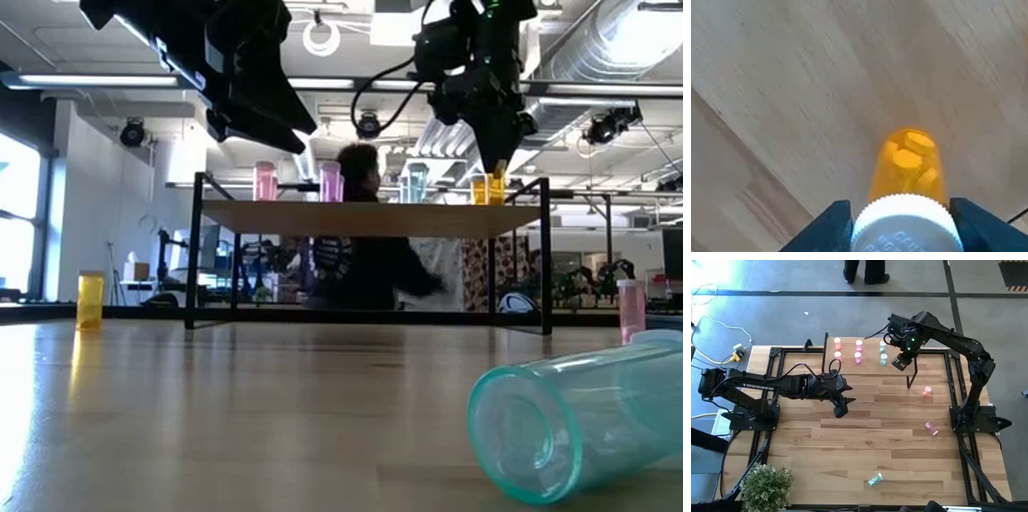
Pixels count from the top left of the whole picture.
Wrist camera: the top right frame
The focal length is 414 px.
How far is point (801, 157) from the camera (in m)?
0.15
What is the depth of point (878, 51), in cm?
14.1
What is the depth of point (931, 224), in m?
0.09
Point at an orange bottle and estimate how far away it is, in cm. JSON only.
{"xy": [905, 168], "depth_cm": 12.9}
